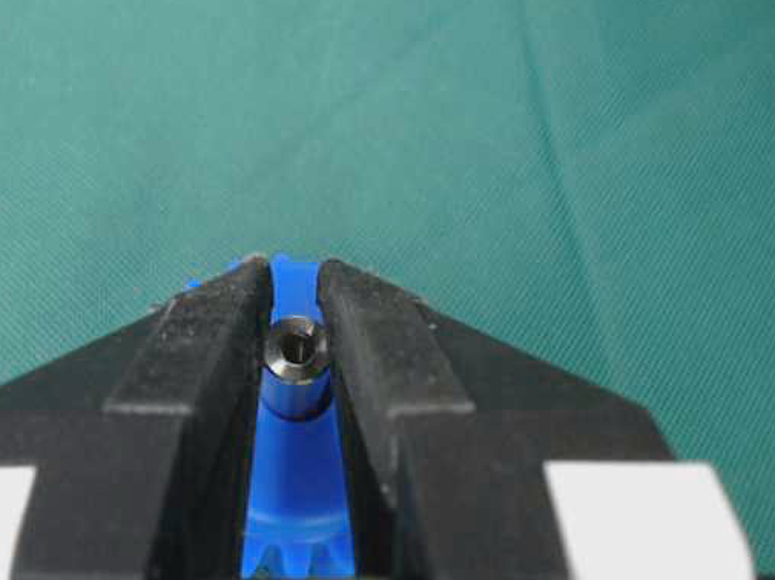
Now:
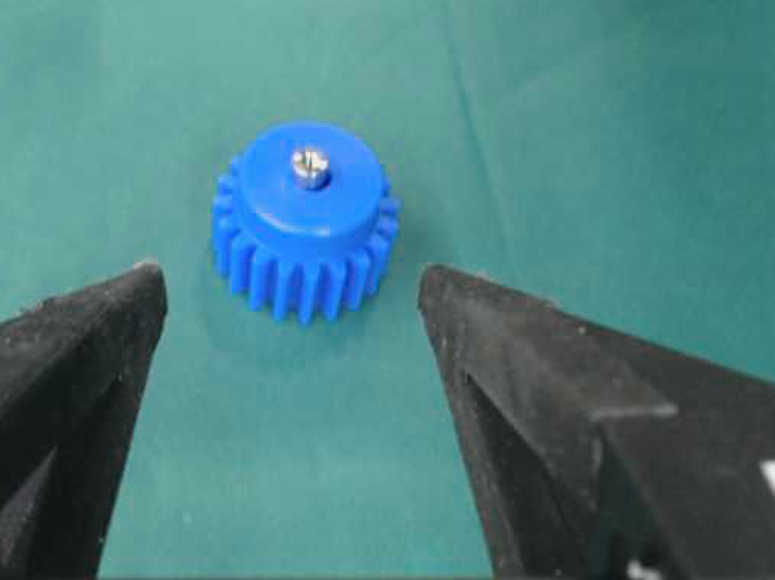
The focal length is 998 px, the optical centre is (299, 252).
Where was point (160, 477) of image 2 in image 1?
out of view
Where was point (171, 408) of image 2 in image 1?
out of view
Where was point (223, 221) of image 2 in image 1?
hidden
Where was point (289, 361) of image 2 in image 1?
out of view
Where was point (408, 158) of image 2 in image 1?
[454, 250]
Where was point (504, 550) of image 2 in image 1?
on the gripper
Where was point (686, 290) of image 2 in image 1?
out of view
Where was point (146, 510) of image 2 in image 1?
out of view
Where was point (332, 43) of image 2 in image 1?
[339, 34]
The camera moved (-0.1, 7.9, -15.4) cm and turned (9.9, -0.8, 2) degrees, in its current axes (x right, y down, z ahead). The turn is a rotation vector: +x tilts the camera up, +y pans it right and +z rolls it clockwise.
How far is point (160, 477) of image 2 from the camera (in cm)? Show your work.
Match in image 1: out of view, so can't triangulate
Depth ≈ 31.4 cm
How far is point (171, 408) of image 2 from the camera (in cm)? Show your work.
Match in image 1: out of view, so can't triangulate
Depth ≈ 32.8 cm
